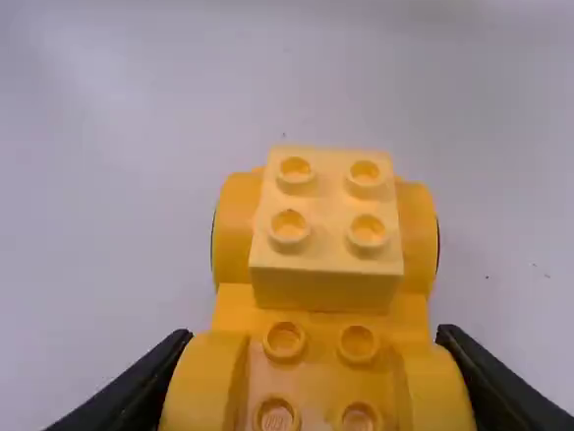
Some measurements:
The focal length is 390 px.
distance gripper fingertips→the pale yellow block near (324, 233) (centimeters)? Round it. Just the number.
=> 3
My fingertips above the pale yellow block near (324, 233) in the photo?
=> no
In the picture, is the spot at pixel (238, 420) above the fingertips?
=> no
